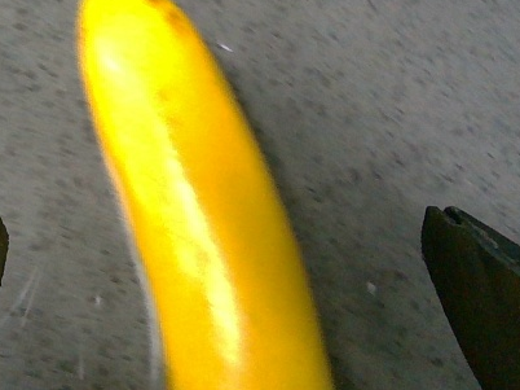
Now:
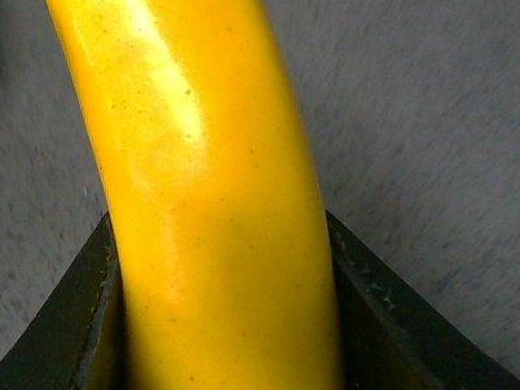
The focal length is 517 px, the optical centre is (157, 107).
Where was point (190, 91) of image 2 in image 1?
moved
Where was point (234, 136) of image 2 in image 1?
moved
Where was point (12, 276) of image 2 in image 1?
out of view
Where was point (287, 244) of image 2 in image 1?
moved
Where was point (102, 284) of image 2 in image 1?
on the gripper
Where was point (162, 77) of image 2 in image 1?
moved
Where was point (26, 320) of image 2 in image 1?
out of view
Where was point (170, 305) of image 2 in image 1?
moved
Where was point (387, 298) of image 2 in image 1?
on the gripper
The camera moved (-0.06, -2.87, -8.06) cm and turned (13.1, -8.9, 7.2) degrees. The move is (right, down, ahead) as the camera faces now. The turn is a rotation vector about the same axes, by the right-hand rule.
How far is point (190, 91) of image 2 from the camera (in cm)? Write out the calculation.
Same point in image 1: it moved, so can't triangulate
Depth by eye ≈ 7.4 cm
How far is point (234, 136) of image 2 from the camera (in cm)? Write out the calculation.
Same point in image 1: it moved, so can't triangulate
Depth by eye ≈ 7.3 cm
